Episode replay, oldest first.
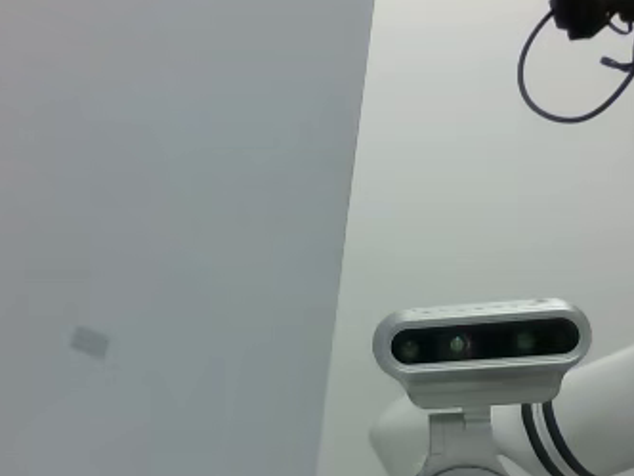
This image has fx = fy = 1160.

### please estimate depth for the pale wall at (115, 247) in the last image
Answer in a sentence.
The camera sees the pale wall at (115, 247) in the last image at a depth of 0.94 metres.

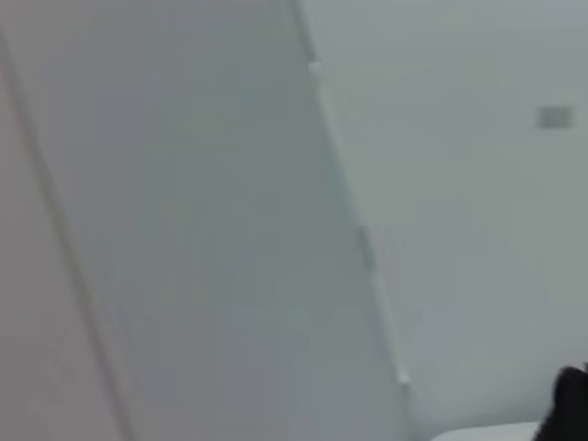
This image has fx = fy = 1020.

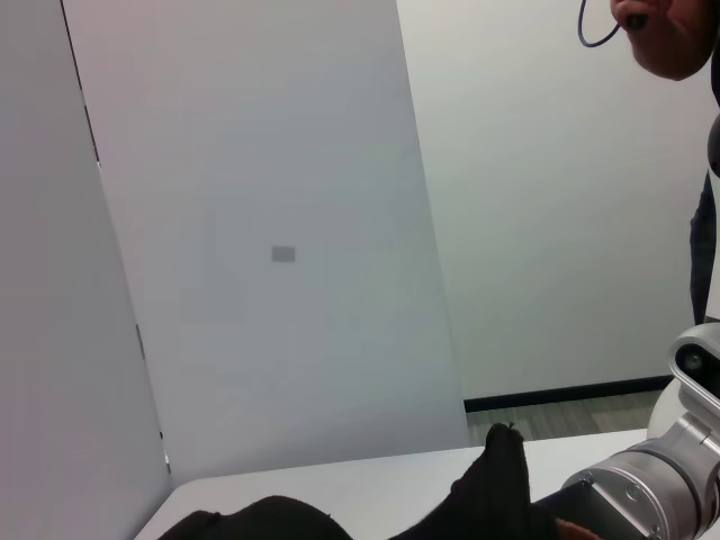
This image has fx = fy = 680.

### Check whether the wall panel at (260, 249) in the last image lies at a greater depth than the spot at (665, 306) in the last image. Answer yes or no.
no

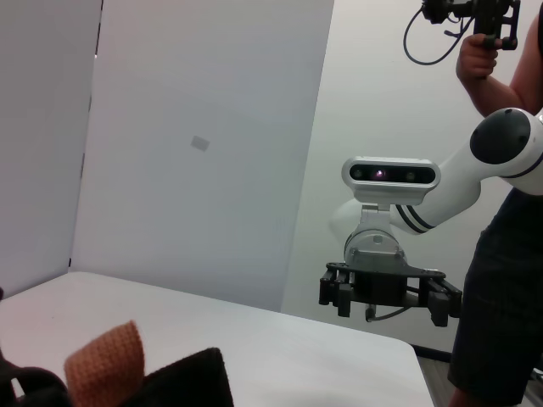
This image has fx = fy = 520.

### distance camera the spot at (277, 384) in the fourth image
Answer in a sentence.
The distance between the lens and the spot at (277, 384) in the fourth image is 0.61 metres.

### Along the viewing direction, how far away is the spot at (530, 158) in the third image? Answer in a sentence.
Measured from the camera, the spot at (530, 158) in the third image is 2.23 metres away.

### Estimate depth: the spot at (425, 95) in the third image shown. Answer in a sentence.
The distance from the camera to the spot at (425, 95) in the third image shown is 2.21 metres.

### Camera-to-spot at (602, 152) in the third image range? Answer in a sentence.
The spot at (602, 152) in the third image lies at roughly 2.21 metres from the camera.

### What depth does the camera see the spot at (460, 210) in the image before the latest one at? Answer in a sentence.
Along the camera's viewing axis, the spot at (460, 210) in the image before the latest one is 2.27 metres out.

